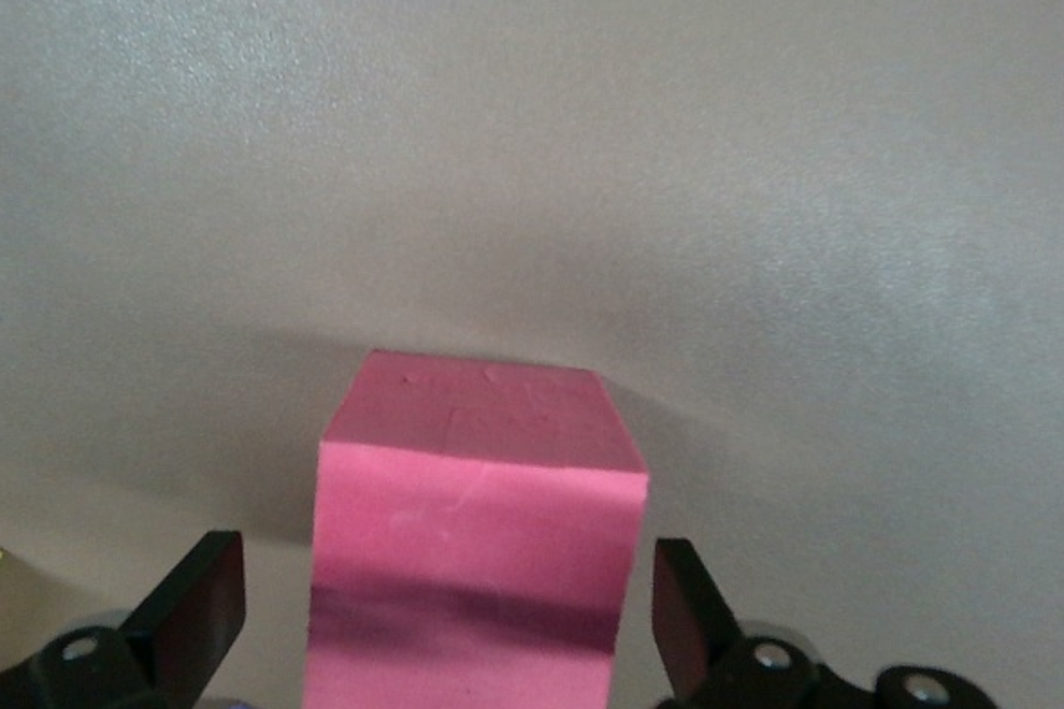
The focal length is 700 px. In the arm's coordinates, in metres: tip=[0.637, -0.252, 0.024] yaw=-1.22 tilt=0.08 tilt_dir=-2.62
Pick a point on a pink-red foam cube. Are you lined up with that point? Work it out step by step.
Pink-red foam cube: pixel (474, 565)
Going straight down, the gripper lands at: (449, 573)
Offset right in the image ≈ 0.007 m
Offset up in the image ≈ 0.020 m
Image right, in the arm's axes = (cos(yaw), sin(yaw)) = (cos(-1.22), sin(-1.22)) = (0.344, -0.939)
Image up, in the arm's axes = (-sin(yaw), cos(yaw)) = (0.939, 0.344)
Move = offset right · image right + offset up · image up = 0.007 · (0.344, -0.939) + 0.020 · (0.939, 0.344) = (0.021, 0.000) m
Goal = tip + move = (0.637, -0.252) + (0.021, 0.000) = (0.658, -0.252) m
Length of the move = √(0.021² + 0.000²) = 0.021 m
Lined up (within 0.02 m)? 0.021 ≥ 0.02, so no
